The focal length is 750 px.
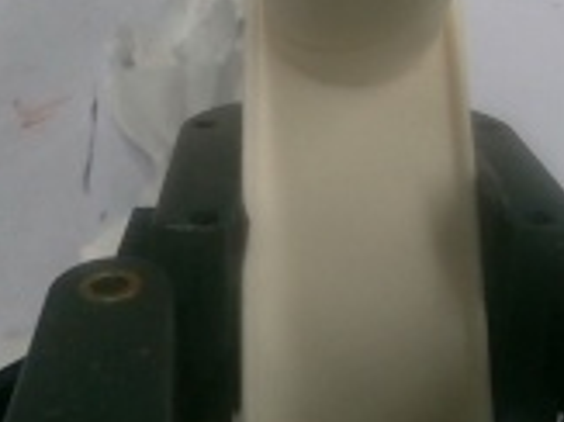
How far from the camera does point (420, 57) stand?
0.317ft

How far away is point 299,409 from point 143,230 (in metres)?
0.03

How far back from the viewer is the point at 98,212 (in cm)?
15.0

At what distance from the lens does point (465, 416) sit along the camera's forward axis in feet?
0.26

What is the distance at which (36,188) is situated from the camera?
14.8 centimetres

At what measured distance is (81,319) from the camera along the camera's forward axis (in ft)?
0.23

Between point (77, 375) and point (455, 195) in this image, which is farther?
point (455, 195)

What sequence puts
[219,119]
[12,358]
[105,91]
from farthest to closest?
[105,91]
[12,358]
[219,119]

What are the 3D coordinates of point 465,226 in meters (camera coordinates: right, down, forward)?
(0.021, 0.002, 0.087)

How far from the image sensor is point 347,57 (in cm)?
9.5

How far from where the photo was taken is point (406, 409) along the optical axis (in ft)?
0.26

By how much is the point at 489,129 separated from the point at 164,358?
0.184 feet

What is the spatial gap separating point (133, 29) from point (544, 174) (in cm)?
10.8

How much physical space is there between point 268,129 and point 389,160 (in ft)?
0.05

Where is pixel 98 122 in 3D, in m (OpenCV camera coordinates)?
(-0.038, -0.019, 0.157)

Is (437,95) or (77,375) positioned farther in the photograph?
(437,95)

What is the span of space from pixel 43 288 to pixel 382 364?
0.271 feet

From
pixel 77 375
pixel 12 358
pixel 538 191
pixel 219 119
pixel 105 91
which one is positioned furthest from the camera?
pixel 105 91

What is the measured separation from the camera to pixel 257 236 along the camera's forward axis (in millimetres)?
86

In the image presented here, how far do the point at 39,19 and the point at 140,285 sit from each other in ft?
0.35

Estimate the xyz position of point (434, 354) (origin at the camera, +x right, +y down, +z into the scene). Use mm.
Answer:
(16, 15, 81)

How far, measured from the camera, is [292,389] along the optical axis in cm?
8.0
